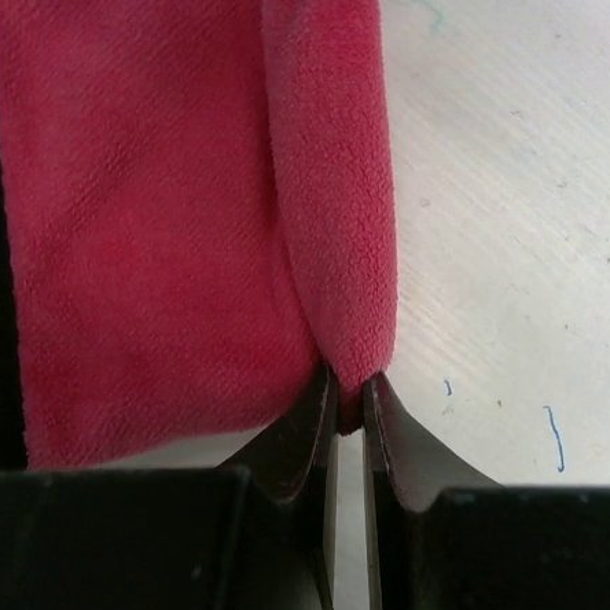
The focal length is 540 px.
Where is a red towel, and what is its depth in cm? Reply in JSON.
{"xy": [194, 122], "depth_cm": 16.0}
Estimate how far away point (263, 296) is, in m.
0.160
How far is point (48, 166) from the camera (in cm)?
14.9
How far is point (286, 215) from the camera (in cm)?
15.1
